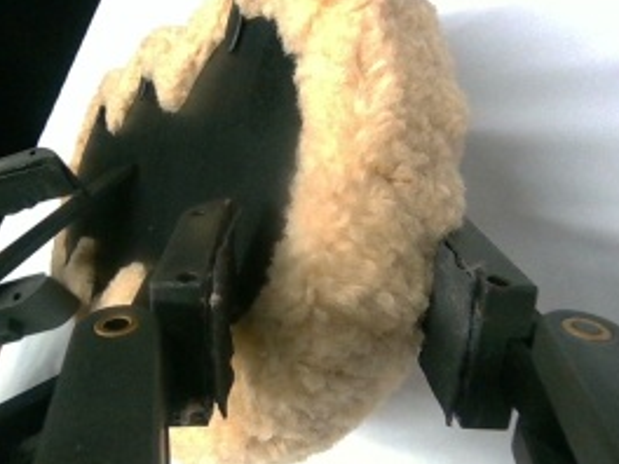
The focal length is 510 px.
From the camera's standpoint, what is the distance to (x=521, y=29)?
0.159 m

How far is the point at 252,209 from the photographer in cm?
10.4

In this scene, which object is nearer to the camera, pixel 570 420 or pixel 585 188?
pixel 570 420

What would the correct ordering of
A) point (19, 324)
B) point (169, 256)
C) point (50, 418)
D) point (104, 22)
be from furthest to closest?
point (104, 22) → point (19, 324) → point (169, 256) → point (50, 418)

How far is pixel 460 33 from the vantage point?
0.576 feet

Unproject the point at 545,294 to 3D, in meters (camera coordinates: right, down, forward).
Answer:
(0.057, 0.015, 0.129)

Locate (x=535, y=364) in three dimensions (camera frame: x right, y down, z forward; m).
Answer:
(0.029, 0.017, 0.069)

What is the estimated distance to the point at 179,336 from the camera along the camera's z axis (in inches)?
2.87

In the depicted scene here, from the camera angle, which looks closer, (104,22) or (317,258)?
(317,258)

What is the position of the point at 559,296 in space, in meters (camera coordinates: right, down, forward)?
(0.059, 0.015, 0.127)

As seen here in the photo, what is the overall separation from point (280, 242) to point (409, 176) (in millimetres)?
25

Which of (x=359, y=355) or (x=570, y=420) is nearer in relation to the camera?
(x=570, y=420)

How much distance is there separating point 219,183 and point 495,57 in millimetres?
97

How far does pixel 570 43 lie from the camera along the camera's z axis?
0.147 m

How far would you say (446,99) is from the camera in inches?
3.48

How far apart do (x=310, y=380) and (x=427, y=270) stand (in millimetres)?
26

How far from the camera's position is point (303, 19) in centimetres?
9.6

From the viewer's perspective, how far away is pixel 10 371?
35.9cm

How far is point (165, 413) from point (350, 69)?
0.198 ft

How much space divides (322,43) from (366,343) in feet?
0.173

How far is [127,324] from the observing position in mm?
70

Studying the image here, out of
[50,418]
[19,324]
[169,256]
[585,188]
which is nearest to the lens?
[50,418]

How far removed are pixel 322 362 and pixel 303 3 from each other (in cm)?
6.6
